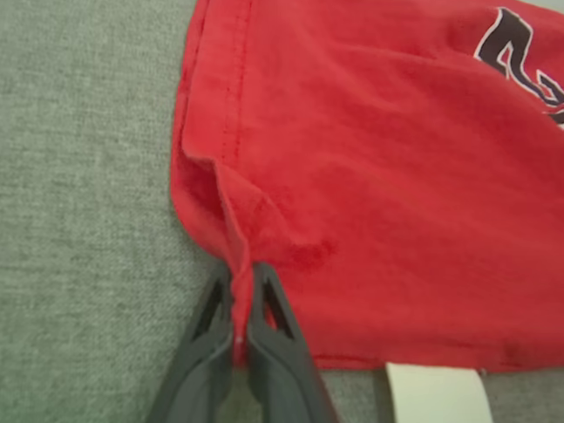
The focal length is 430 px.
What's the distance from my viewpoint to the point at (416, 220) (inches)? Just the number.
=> 5.4
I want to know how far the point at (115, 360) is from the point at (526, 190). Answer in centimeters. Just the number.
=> 15.6
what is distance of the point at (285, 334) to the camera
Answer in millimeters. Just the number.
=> 84
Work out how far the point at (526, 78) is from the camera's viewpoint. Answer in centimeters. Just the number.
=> 23.2
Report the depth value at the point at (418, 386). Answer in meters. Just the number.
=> 0.108
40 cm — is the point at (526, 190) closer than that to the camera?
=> yes
